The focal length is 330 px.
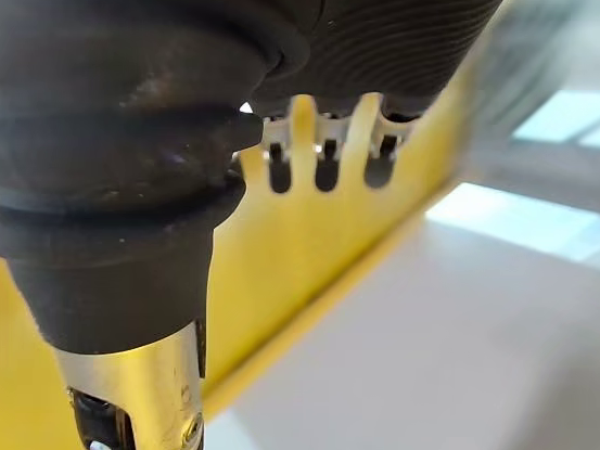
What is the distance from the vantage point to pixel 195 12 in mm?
44

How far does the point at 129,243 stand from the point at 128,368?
29 mm

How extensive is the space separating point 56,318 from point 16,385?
27.4 cm

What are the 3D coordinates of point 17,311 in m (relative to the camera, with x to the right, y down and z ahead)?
(-0.202, 0.062, 0.227)

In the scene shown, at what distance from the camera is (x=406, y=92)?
89 millimetres

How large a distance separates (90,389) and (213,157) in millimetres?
51

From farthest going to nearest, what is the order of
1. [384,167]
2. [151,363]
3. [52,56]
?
[384,167] → [151,363] → [52,56]

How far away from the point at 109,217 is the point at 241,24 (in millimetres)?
37

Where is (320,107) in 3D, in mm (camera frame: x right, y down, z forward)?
(8, -45, 126)

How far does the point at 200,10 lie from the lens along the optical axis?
44 millimetres

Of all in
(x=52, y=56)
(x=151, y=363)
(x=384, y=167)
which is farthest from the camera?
(x=384, y=167)

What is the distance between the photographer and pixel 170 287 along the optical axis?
0.06 metres

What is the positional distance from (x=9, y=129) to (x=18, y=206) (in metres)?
0.01

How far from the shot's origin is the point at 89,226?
0.05m

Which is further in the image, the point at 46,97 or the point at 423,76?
the point at 423,76

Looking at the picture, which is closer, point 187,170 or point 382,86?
point 187,170

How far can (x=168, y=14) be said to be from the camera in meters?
0.04

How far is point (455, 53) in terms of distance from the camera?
77 mm

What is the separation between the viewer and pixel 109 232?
52mm

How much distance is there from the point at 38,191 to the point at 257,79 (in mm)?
40

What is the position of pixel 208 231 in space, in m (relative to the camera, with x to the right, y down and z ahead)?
(-0.017, 0.001, 0.063)

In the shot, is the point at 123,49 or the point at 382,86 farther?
the point at 382,86

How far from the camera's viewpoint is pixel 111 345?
61mm
